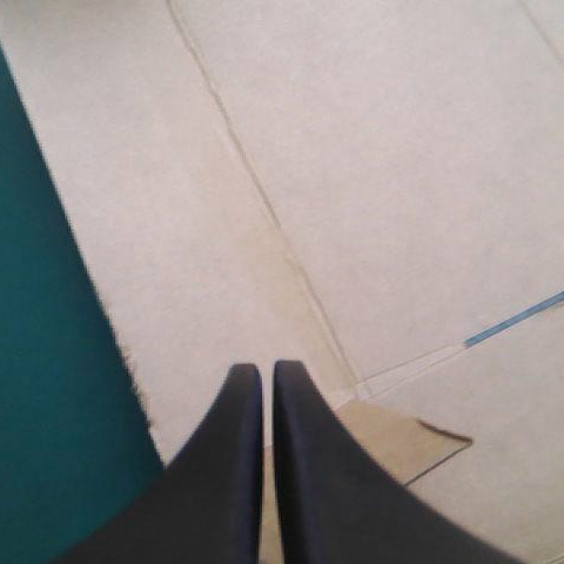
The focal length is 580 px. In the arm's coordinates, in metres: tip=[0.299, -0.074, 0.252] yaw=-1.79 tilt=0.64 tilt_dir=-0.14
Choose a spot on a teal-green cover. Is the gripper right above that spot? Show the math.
Teal-green cover: pixel (21, 443)
Spot straight below the gripper: (287, 410)
Gap right in the picture: about -0.134 m
Gap up in the picture: about -0.011 m
Picture right, in the arm's axes = (cos(yaw), sin(yaw)) = (cos(-1.79), sin(-1.79)) = (-0.217, -0.976)
Picture up, in the arm's axes = (-sin(yaw), cos(yaw)) = (0.976, -0.217)
Move = gap right * picture right + gap up * picture up = -0.134 * (-0.217, -0.976) + (-0.011) * (0.976, -0.217) = (0.018, 0.133) m
Target = tip + move = (0.299, -0.074) + (0.018, 0.133) = (0.317, 0.059) m
Distance to move = sqrt(0.018^2 + 0.133^2) = 0.134 m
Lined up (within 0.02 m)? 0.134 >= 0.02, so no
